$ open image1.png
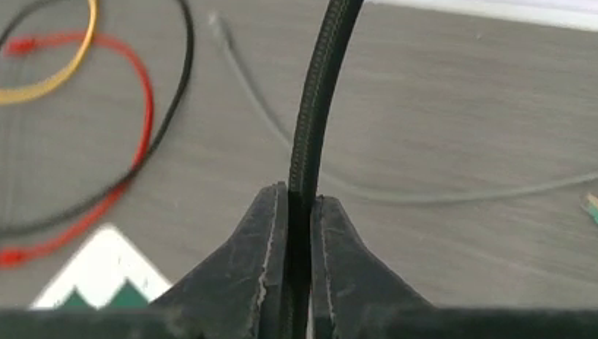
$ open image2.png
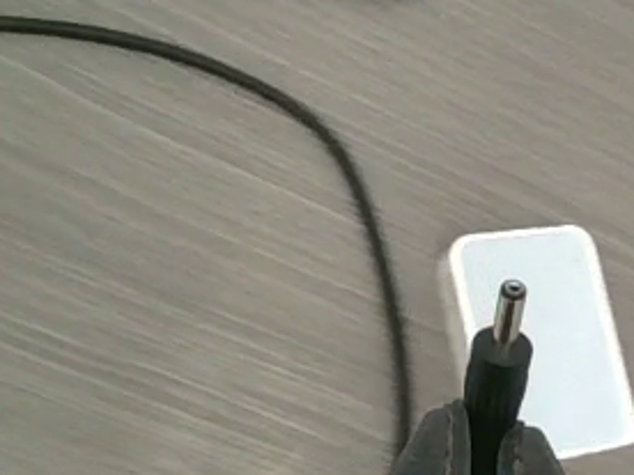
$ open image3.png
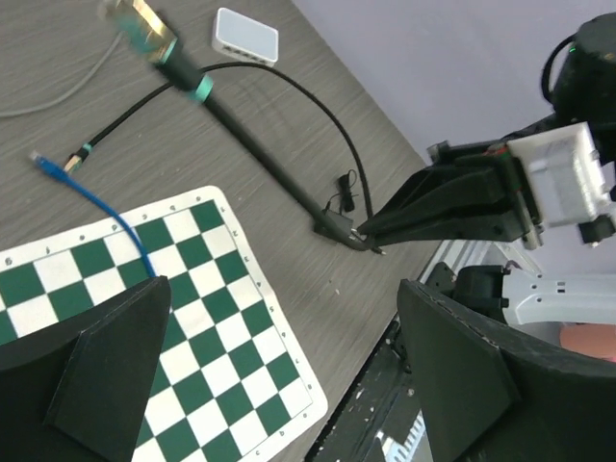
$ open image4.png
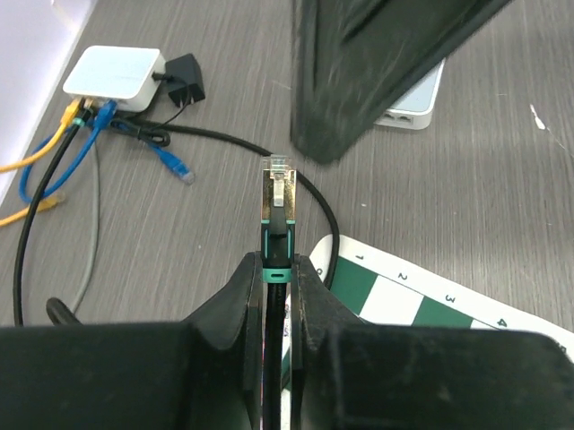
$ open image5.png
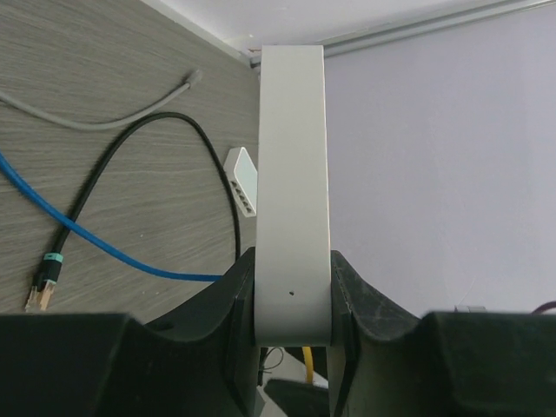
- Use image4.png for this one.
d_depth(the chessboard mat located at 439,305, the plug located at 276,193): 0.158 m.
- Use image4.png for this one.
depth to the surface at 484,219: 0.308 m.
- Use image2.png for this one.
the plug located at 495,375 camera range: 0.130 m.
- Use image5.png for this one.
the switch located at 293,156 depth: 0.121 m.
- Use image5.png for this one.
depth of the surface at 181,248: 0.457 m.
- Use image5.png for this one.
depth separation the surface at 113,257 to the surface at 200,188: 0.159 m.
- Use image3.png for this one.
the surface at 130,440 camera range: 0.109 m.
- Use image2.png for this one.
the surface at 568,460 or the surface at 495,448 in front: The surface at 495,448.
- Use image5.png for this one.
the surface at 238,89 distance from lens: 0.681 m.
